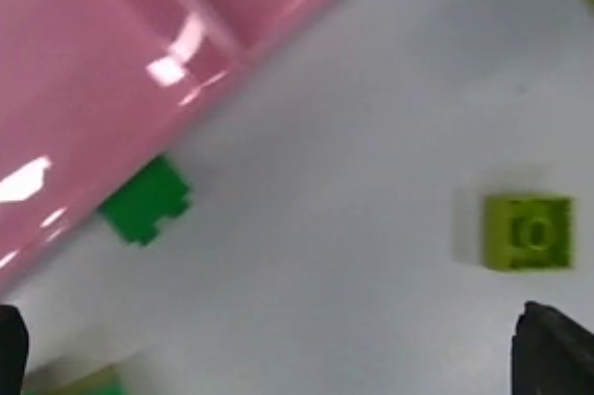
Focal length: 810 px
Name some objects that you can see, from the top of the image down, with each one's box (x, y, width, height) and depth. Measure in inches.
- green toy block: [100, 158, 90, 88]; 11.7 in
- green toy block: [483, 194, 91, 78]; 13.4 in

